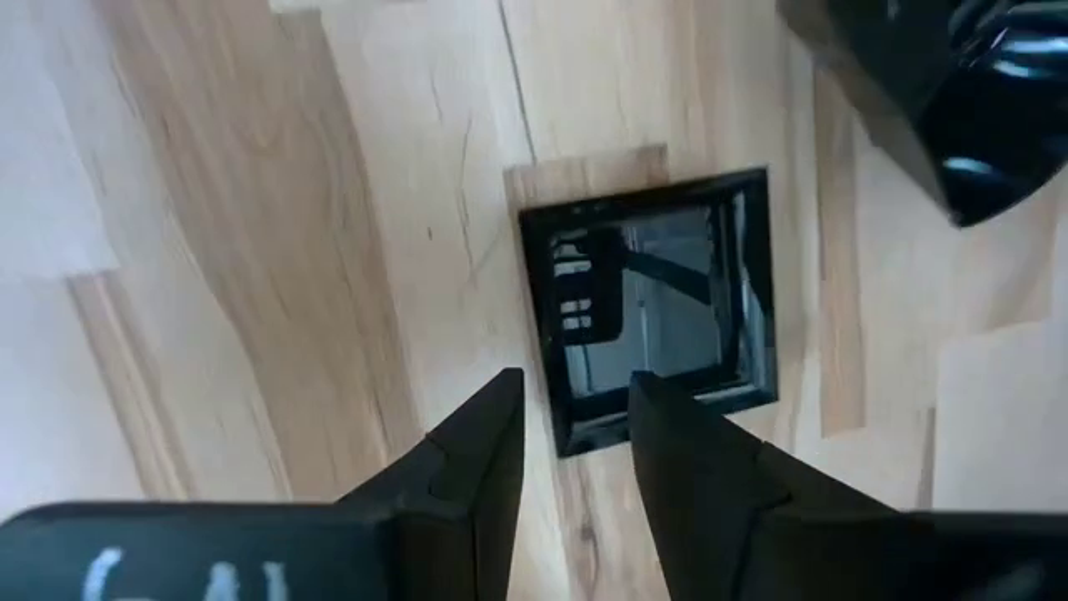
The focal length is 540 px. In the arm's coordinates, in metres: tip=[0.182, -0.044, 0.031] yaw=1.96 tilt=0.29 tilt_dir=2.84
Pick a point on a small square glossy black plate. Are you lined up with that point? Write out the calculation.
Small square glossy black plate: at (670, 301)
Where the gripper would land: (550, 359)
Gap right in the picture ≈ 0.034 m
Gap up in the picture ≈ 0.014 m
Picture right, in the arm's axes = (cos(yaw), sin(yaw)) = (cos(1.96), sin(1.96)) = (-0.379, 0.925)
Picture up, in the arm's axes = (-sin(yaw), cos(yaw)) = (-0.925, -0.379)
Move = gap right × picture right + gap up × picture up = 0.034 × (-0.379, 0.925) + 0.014 × (-0.925, -0.379) = (-0.026, 0.026) m
Target = tip + move = (0.182, -0.044) + (-0.026, 0.026) = (0.156, -0.018) m
Distance to move = √((-0.026)² + 0.026²) = 0.037 m
Lined up (within 0.02 m)? 0.037 ≥ 0.02, so no
